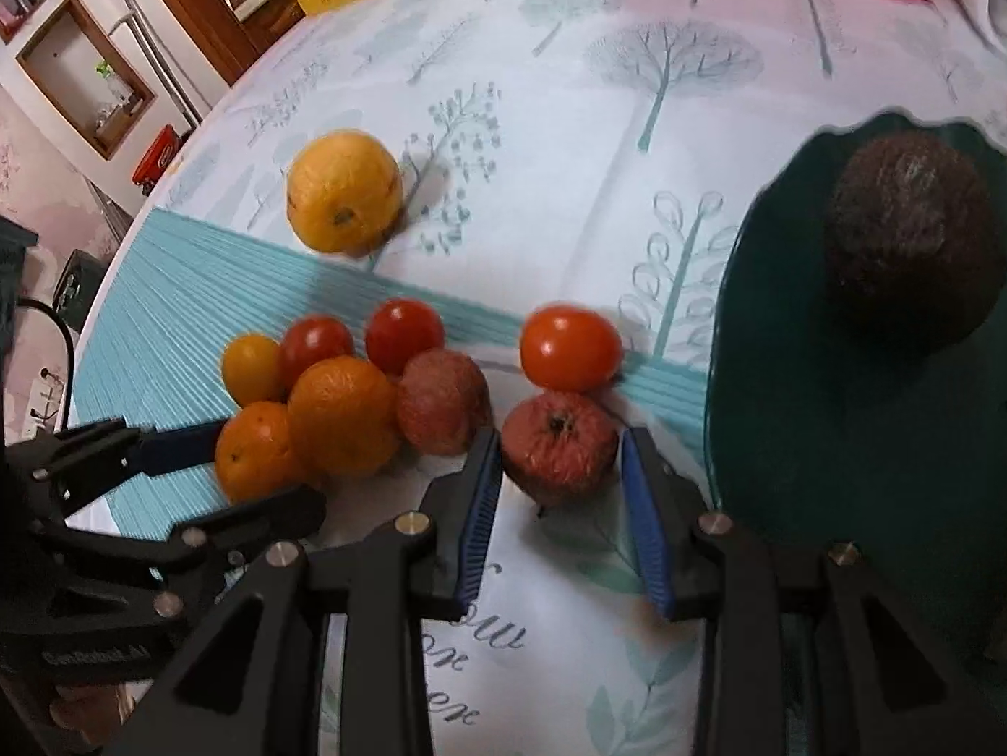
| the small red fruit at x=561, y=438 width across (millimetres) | 30 |
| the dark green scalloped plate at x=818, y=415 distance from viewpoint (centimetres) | 10.4 |
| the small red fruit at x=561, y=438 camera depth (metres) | 0.107 |
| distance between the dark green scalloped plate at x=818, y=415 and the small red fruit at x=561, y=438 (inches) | 2.8 |
